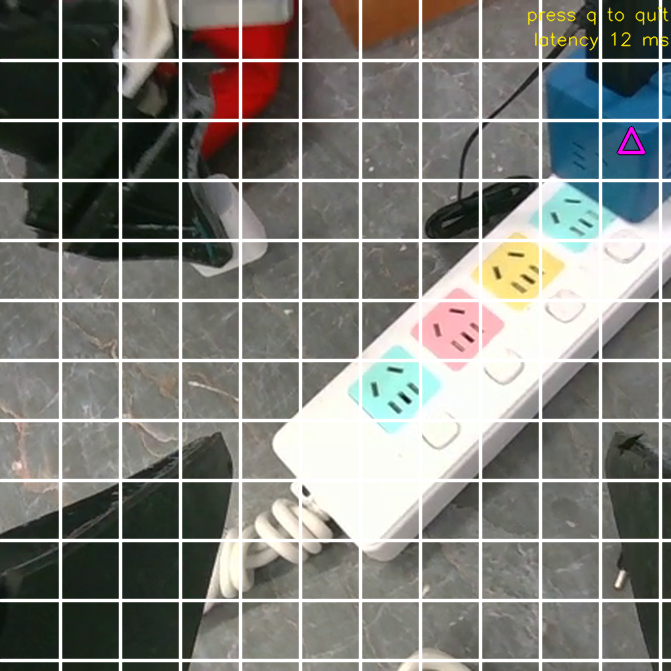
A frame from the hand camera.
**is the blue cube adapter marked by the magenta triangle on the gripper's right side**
Yes.

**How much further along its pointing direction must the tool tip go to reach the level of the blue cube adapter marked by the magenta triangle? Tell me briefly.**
Looks like 17.1 centimetres.

